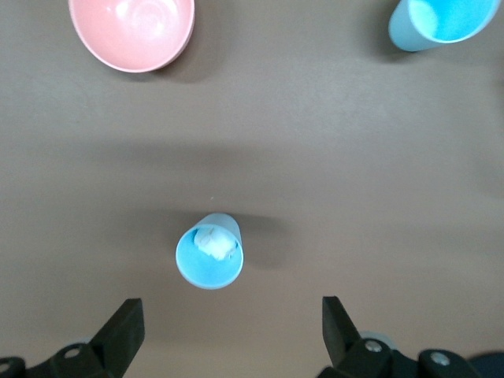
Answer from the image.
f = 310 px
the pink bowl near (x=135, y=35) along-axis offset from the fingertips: 23.0cm.
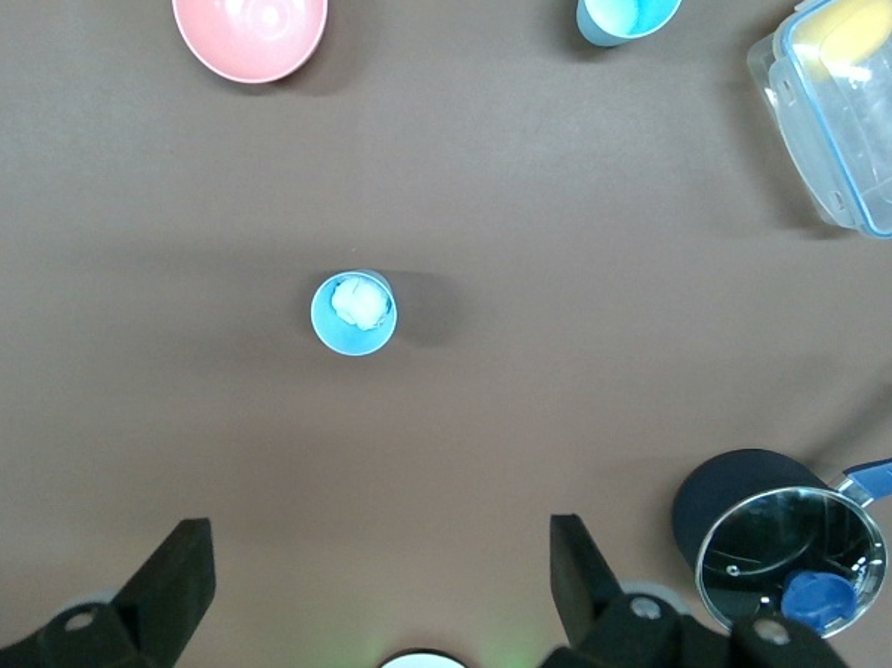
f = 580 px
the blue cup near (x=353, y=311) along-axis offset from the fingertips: 41.3cm.
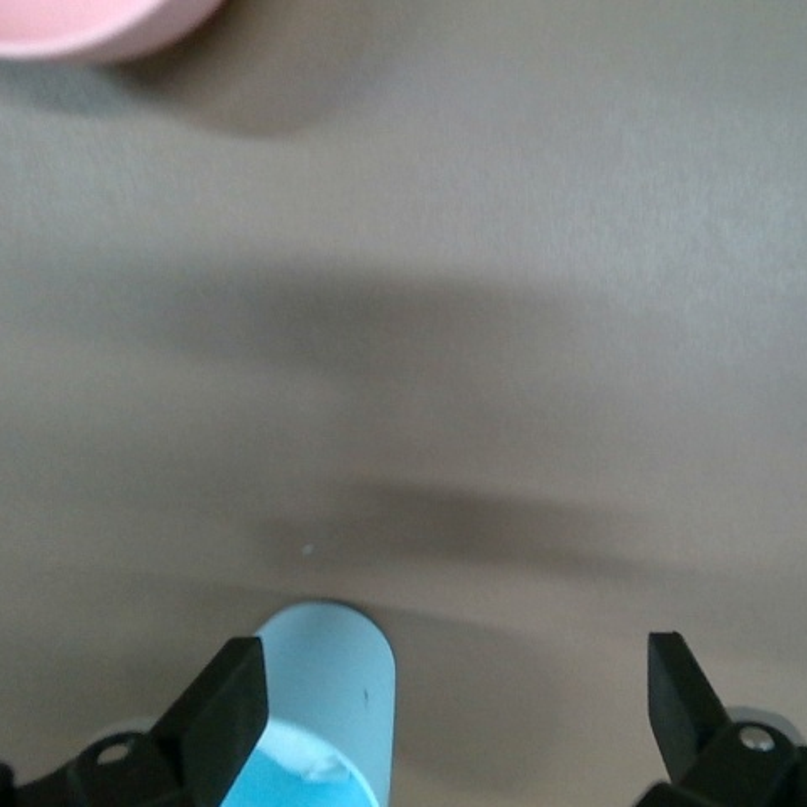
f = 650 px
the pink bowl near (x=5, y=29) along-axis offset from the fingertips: 5.4cm.
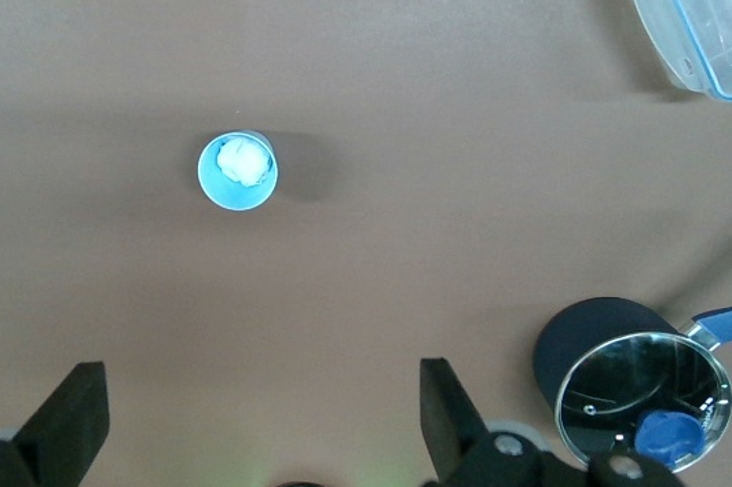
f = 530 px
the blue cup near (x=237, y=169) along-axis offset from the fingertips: 41.5cm.
